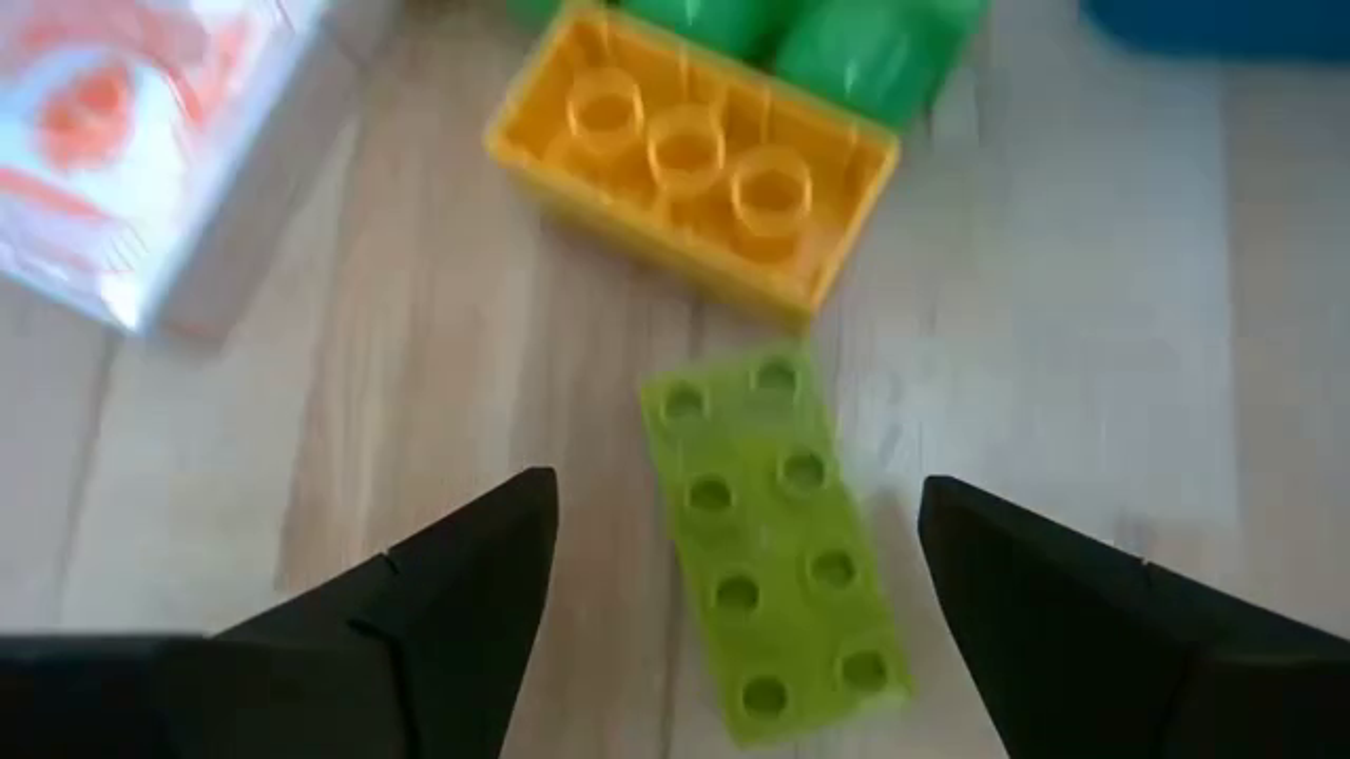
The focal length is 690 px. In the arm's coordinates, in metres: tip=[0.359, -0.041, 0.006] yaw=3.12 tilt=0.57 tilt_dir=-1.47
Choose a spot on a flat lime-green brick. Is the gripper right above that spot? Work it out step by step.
Flat lime-green brick: pixel (770, 547)
Where the gripper would land: (741, 499)
Error right in the picture ≈ 0.005 m
Error up in the picture ≈ -0.008 m
Picture right, in the arm's axes = (cos(yaw), sin(yaw)) = (cos(3.12), sin(3.12)) = (-1.000, 0.022)
Picture up, in the arm's axes = (-sin(yaw), cos(yaw)) = (-0.022, -1.000)
Move = error right × picture right + error up × picture up = 0.005 × (-1.000, 0.022) + (-0.008) × (-0.022, -1.000) = (-0.005, 0.008) m
New position = tip + move = (0.359, -0.041) + (-0.005, 0.008) = (0.354, -0.033) m
Length of the move = √((-0.005)² + 0.008²) = 0.009 m
Lined up (within 0.02 m)? 0.009 < 0.02, so yes
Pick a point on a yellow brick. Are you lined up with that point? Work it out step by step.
Yellow brick: pixel (690, 178)
Where the gripper would land: (741, 499)
Error right in the picture ≈ -0.008 m
Error up in the picture ≈ 0.052 m
Picture right, in the arm's axes = (cos(yaw), sin(yaw)) = (cos(3.12), sin(3.12)) = (-1.000, 0.022)
Picture up, in the arm's axes = (-sin(yaw), cos(yaw)) = (-0.022, -1.000)
Move = error right × picture right + error up × picture up = -0.008 × (-1.000, 0.022) + 0.052 × (-0.022, -1.000) = (0.007, -0.052) m
New position = tip + move = (0.359, -0.041) + (0.007, -0.052) = (0.366, -0.093) m
Length of the move = √(0.007² + (-0.052)²) = 0.052 m
Lined up (within 0.02 m)? 0.052 ≥ 0.02, so no
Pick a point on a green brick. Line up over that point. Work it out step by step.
Green brick: pixel (857, 34)
Where the gripper would land: (741, 499)
Error right in the picture ≈ 0.019 m
Error up in the picture ≈ 0.074 m
Picture right, in the arm's axes = (cos(yaw), sin(yaw)) = (cos(3.12), sin(3.12)) = (-1.000, 0.022)
Picture up, in the arm's axes = (-sin(yaw), cos(yaw)) = (-0.022, -1.000)
Move = error right × picture right + error up × picture up = 0.019 × (-1.000, 0.022) + 0.074 × (-0.022, -1.000) = (-0.021, -0.074) m
New position = tip + move = (0.359, -0.041) + (-0.021, -0.074) = (0.338, -0.115) m
Length of the move = √((-0.021)² + (-0.074)²) = 0.077 m
Lined up already (within 0.02 m)? 0.077 ≥ 0.02, so no
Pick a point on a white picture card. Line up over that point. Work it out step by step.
White picture card: pixel (129, 129)
Where the gripper would land: (741, 499)
Error right in the picture ≈ -0.114 m
Error up in the picture ≈ 0.068 m
Picture right, in the arm's axes = (cos(yaw), sin(yaw)) = (cos(3.12), sin(3.12)) = (-1.000, 0.022)
Picture up, in the arm's axes = (-sin(yaw), cos(yaw)) = (-0.022, -1.000)
Move = error right × picture right + error up × picture up = -0.114 × (-1.000, 0.022) + 0.068 × (-0.022, -1.000) = (0.113, -0.071) m
New position = tip + move = (0.359, -0.041) + (0.113, -0.071) = (0.472, -0.112) m
Length of the move = √(0.113² + (-0.071)²) = 0.133 m
Lined up already (within 0.02 m)? 0.133 ≥ 0.02, so no
